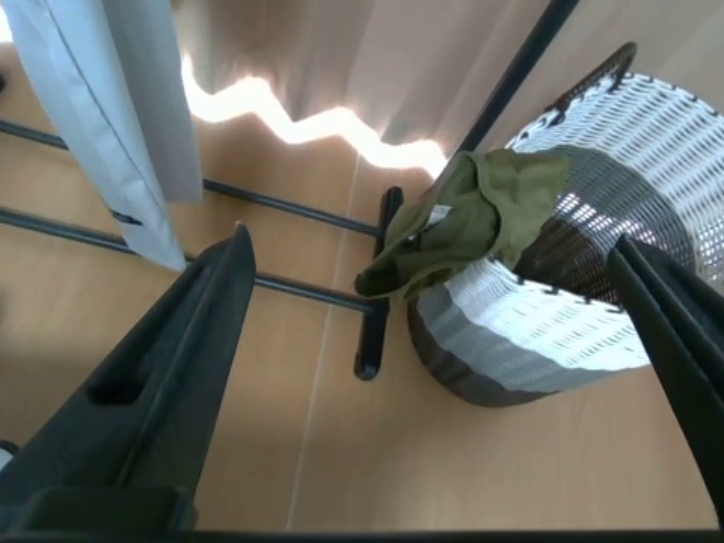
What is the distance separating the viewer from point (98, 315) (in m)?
0.718

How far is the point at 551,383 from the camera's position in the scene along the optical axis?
637mm

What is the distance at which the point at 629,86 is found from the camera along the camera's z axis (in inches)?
24.90

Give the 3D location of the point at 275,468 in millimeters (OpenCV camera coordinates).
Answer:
(-124, 283, 717)

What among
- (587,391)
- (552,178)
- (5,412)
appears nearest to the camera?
(552,178)

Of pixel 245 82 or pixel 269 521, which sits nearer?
pixel 269 521

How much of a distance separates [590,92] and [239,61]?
0.634 metres

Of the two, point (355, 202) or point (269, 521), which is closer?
point (269, 521)

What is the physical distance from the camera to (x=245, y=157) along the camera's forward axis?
2.971 feet

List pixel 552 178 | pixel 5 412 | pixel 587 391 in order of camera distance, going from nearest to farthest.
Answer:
pixel 552 178 < pixel 5 412 < pixel 587 391

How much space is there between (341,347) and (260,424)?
0.564 ft

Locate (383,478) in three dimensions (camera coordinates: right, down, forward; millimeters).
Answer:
(35, 320, 757)

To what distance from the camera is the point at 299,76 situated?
948 mm

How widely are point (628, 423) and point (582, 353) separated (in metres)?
0.509

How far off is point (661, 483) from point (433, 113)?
846 millimetres

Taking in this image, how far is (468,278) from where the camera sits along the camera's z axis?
1.676 ft

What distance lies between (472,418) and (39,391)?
0.637 meters

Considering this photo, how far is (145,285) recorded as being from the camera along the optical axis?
75.2 centimetres

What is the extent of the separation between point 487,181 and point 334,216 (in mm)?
481

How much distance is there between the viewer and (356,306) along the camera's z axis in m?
0.838

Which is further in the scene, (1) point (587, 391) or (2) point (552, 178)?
(1) point (587, 391)

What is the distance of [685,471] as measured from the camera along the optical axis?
90.9 cm

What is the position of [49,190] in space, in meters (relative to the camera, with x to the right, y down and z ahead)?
(-0.463, -0.120, 0.762)
